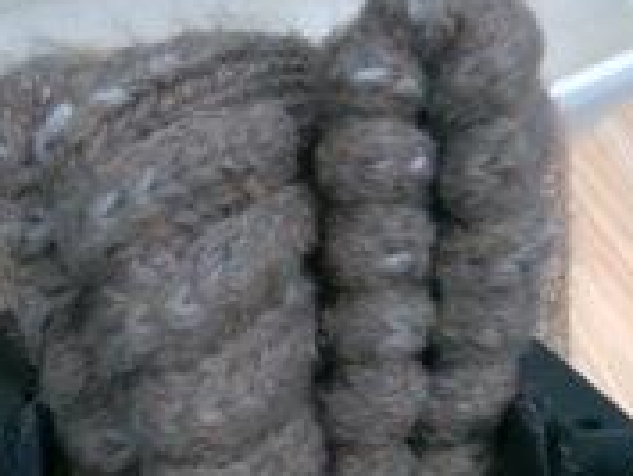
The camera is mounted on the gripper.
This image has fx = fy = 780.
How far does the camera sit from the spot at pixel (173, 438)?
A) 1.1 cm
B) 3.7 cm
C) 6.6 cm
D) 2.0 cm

C) 6.6 cm

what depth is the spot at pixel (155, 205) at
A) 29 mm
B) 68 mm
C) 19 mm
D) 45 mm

B) 68 mm

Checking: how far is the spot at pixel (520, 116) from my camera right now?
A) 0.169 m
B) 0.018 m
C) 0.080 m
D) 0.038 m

C) 0.080 m

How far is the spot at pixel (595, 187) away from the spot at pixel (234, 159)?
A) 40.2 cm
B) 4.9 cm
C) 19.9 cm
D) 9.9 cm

A) 40.2 cm

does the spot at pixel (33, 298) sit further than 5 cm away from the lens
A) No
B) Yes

B) Yes

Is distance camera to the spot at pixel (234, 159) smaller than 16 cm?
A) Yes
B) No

A) Yes

